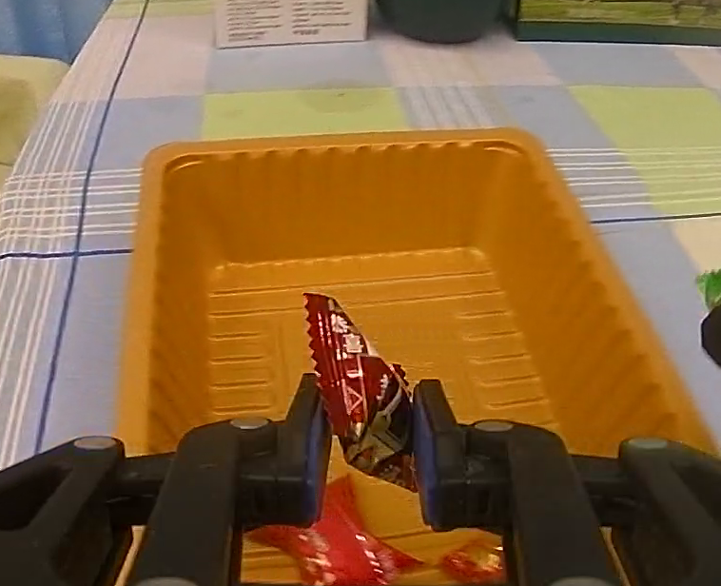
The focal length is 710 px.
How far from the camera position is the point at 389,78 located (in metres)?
0.56

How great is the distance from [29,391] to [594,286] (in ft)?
0.90

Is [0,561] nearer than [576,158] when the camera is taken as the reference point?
Yes

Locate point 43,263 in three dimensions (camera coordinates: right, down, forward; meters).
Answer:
(-0.185, -0.014, 0.387)

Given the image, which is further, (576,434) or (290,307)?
(290,307)

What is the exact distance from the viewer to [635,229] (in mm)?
432

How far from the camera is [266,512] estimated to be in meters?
0.10

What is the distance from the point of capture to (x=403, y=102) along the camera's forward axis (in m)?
0.53

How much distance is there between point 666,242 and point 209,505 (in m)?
0.41

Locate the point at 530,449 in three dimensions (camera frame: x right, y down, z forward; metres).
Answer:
(0.024, 0.023, 0.099)

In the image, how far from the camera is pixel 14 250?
1.286ft

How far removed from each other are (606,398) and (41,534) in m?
0.26

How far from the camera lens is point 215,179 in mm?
365

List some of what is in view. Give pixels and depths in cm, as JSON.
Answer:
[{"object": "desk", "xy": [678, 114], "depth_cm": 53.7}, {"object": "orange tray", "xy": [346, 170], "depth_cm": 37.5}, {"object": "dark red candy", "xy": [359, 390], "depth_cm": 13.8}]

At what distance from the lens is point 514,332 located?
367mm

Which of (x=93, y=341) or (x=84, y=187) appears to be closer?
(x=93, y=341)

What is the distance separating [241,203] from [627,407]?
22.1 centimetres

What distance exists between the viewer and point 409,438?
5.36 inches
